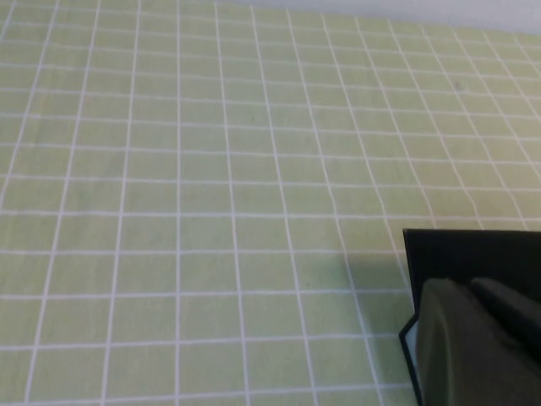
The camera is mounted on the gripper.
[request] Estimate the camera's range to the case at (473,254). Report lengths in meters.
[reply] 0.385 meters
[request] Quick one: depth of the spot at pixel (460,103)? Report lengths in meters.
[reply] 0.617 meters
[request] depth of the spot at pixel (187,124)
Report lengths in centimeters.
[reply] 52.6 centimeters
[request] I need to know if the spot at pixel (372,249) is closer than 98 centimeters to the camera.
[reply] Yes
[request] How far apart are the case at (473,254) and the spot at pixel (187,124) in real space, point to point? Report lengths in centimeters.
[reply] 30.1 centimeters
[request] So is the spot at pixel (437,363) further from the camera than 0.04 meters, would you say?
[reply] Yes
